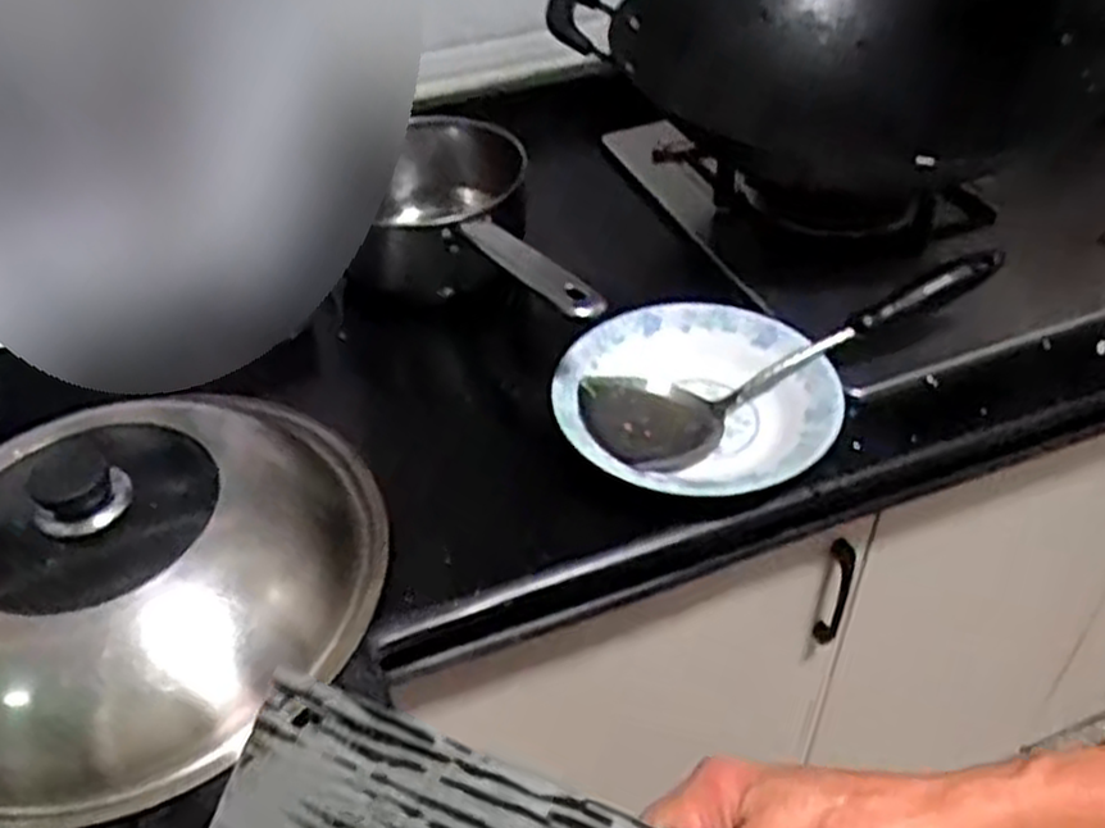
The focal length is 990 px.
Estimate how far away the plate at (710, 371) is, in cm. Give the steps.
Endpoints: (551, 399), (846, 401)
Real span ≈ 20.8 cm
Apparent span = √((846 - 551)² + (401 - 399)²) = 295 px
Distance = focal length · real span / apparent span = 990 · 20.8 / 295 = 69.8 cm
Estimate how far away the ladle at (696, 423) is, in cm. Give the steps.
Endpoints: (577, 400), (1002, 264)
Real span ≈ 31.4 cm
Apparent span = √((1002 - 577)² + (400 - 264)²) = 446 px
Distance = focal length · real span / apparent span = 990 · 31.4 / 446 = 69.7 cm
